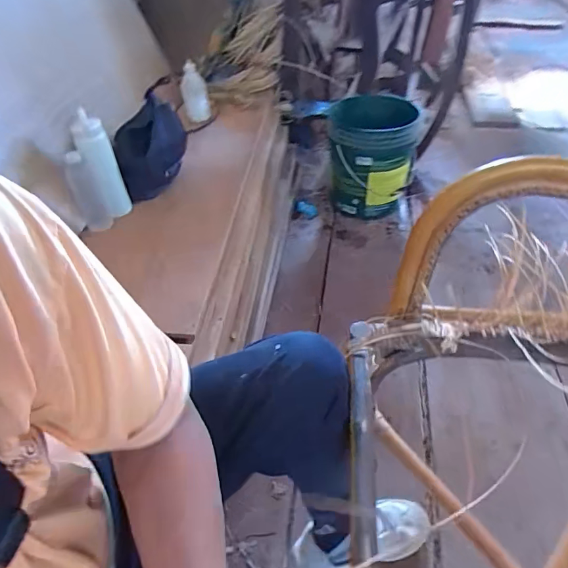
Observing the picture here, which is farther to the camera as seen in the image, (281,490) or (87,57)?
(87,57)

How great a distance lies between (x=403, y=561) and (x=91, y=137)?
1.00m

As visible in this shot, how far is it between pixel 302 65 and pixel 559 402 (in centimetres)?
121.7

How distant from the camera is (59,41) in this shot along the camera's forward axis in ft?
3.54

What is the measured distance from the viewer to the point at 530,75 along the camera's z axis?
237.4 cm

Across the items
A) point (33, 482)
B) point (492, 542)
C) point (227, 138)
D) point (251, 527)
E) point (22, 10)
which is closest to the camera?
point (33, 482)

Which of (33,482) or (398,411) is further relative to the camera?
(398,411)

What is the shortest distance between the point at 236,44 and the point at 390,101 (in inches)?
21.82

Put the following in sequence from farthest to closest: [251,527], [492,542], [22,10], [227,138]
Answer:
[227,138] > [22,10] > [251,527] > [492,542]

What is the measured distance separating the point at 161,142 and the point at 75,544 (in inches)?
33.75

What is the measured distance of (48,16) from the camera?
104.6 centimetres

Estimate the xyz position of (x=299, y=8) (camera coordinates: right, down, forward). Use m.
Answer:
(0.055, -0.972, 1.519)

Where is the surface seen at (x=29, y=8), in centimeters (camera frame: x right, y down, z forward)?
(-60.6, -65.7, 102.4)

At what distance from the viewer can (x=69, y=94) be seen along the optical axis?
116.1cm

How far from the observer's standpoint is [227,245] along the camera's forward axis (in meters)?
0.97

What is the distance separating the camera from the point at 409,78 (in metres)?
1.96

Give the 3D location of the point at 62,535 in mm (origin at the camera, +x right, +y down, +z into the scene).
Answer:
(-164, 186, 318)

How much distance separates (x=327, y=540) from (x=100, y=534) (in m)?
0.44

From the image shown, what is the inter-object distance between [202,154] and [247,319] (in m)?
0.65

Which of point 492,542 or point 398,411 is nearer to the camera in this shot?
point 492,542

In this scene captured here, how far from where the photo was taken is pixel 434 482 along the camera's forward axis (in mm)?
706

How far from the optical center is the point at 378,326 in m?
0.67

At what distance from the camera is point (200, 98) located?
1.36 metres
